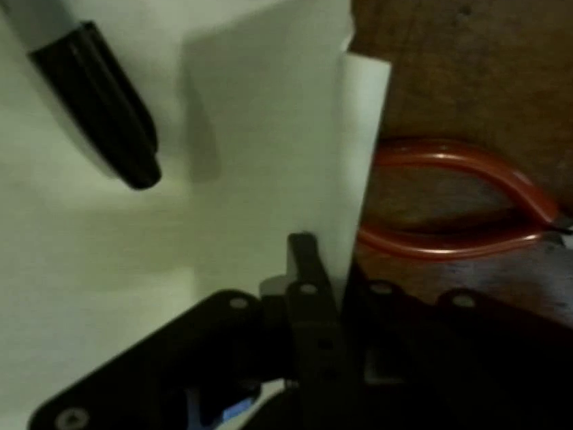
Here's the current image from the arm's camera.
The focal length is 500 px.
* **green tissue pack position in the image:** no green tissue pack in this image
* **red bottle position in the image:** not in view
* **distance from camera to the point at (376,224):** 19.3 cm
